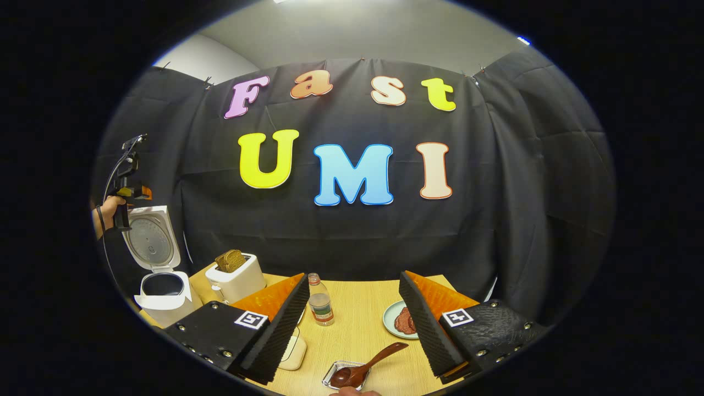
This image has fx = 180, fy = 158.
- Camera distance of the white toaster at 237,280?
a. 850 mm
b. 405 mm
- b
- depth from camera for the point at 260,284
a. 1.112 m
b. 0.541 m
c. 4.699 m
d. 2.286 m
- b
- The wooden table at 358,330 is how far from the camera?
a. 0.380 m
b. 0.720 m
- a
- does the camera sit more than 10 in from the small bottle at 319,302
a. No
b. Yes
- b
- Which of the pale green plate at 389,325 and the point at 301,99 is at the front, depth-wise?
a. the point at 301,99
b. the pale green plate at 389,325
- b
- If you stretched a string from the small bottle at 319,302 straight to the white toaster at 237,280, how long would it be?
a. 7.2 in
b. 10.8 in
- b
